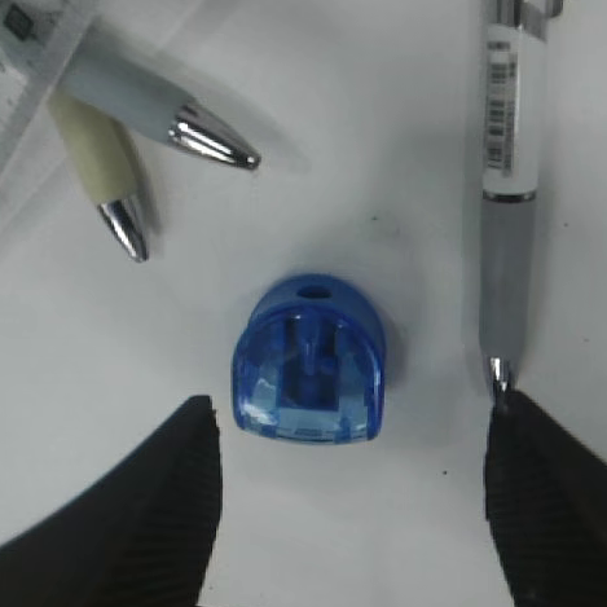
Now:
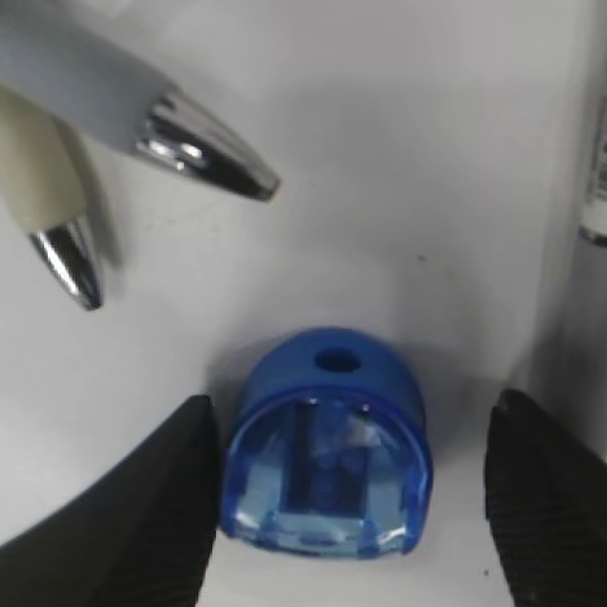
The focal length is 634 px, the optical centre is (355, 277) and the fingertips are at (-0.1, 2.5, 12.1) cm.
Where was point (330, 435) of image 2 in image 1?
[310, 346]
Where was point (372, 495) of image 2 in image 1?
[343, 393]
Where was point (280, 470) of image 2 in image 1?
[275, 374]
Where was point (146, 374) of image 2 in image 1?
[181, 311]
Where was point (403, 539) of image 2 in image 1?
[367, 427]
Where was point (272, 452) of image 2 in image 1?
[269, 360]
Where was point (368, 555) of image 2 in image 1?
[343, 441]
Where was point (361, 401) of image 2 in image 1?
[330, 319]
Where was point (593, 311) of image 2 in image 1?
[496, 249]
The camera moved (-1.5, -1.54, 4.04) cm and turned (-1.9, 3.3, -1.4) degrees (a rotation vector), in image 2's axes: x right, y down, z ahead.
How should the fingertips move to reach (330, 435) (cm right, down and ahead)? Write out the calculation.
Match in image 1: (310, 346)
Lens distortion: small
Corrected for the turn = (310, 346) rotated by (1.9, -3.3, 1.4) degrees = (272, 324)
Disparity in y = 324 - 435 = -111 px
Pixels from centre = 324 - 277 = 47 px
Depth = (focal length * move down - pixels from centre * move ahead) / disparity = (634 * (-1.54) - 47 * 4.04) / (-111) = (-976.36 - 189.88) / (-111) = -1166.24 / (-111) = 10.5 cm
Right of the camera = (x - centre x) * depth / focal length = (330 - 355) * 10.5 / 634 = -0.4 cm
Down from the camera = (y - centre y) * depth / focal length = (435 - 277) * 10.5 / 634 = 2.6 cm
Offset = (right, down, depth) - fingertips = (-0.4, 2.6, 10.5) - (-0.1, 2.5, 12.1) = (-0.3, 0.1, -1.6) cm
Between the fingers? yes
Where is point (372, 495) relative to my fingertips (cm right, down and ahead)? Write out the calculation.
Match in image 1: (343, 393)
Lens distortion: small
Corrected for the turn = (343, 393) rotated by (1.9, -3.3, 1.4) degrees = (304, 371)
Disparity in y = 371 - 495 = -124 px
Pixels from centre = 371 - 277 = 94 px
Depth = (focal length * move down - pixels from centre * move ahead) / disparity = (634 * (-1.54) - 94 * 4.04) / (-124) = (-976.36 - 379.76) / (-124) = -1356.12 / (-124) = 10.9 cm
Right of the camera = (x - centre x) * depth / focal length = (372 - 355) * 10.9 / 634 = 0.3 cm
Down from the camera = (y - centre y) * depth / focal length = (495 - 277) * 10.9 / 634 = 3.7 cm
Offset = (right, down, depth) - fingertips = (0.3, 3.7, 10.9) - (-0.1, 2.5, 12.1) = (0.4, 1.2, -1.2) cm
Between the fingers? yes
